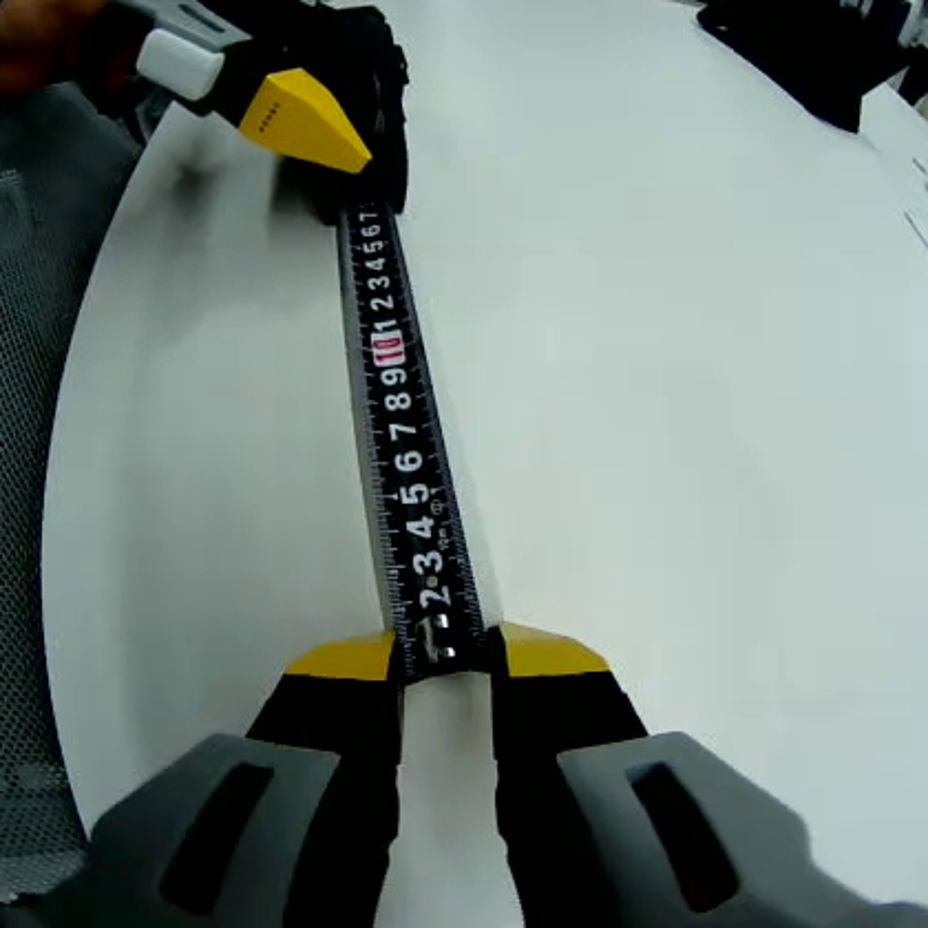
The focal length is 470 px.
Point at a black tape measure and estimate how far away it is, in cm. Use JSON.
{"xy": [412, 509], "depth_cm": 12.9}
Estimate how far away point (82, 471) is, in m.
0.150
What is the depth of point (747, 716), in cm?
10.3
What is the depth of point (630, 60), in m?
0.271
